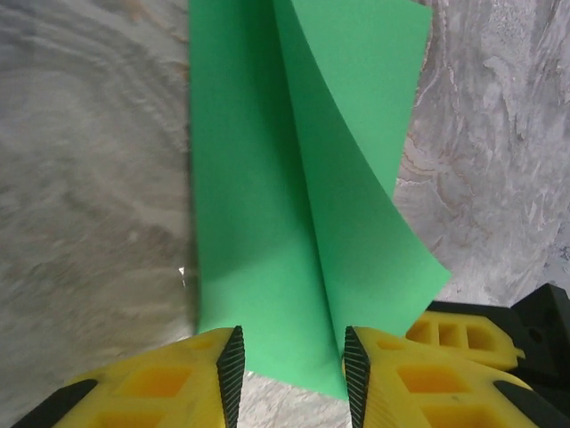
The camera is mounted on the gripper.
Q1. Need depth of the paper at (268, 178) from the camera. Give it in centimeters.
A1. ~10.0cm

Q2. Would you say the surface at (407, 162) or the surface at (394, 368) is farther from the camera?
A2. The surface at (407, 162)

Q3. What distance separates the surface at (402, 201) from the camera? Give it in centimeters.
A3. ~16.3cm

